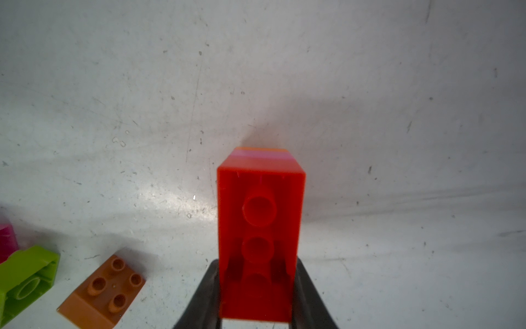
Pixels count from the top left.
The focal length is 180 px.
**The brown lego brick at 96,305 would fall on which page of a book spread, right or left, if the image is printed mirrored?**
Right

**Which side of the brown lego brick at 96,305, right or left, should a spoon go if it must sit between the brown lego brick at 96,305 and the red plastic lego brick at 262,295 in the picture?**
Right

